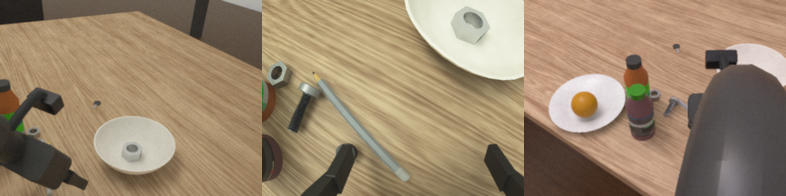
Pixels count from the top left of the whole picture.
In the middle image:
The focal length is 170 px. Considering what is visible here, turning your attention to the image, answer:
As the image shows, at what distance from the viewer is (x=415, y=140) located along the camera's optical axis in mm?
160

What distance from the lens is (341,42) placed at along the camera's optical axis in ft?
0.60

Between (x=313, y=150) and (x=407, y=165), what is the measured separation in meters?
0.09

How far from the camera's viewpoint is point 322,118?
0.16 metres

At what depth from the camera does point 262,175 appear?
0.12 meters

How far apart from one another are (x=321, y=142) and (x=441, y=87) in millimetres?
132

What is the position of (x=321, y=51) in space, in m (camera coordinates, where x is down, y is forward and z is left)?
(-0.053, 0.182, 0.082)

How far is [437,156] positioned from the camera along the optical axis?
15.6 centimetres

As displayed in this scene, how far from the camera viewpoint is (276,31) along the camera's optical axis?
0.19 metres

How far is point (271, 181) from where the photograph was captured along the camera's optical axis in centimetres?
14.5

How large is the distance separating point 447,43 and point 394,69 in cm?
6.7

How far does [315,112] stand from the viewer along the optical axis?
16.5 cm

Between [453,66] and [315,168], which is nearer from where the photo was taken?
[315,168]

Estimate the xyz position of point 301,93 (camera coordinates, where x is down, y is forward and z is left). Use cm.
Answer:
(-0.5, 17.0, 9.8)

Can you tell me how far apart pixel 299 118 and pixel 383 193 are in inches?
4.19
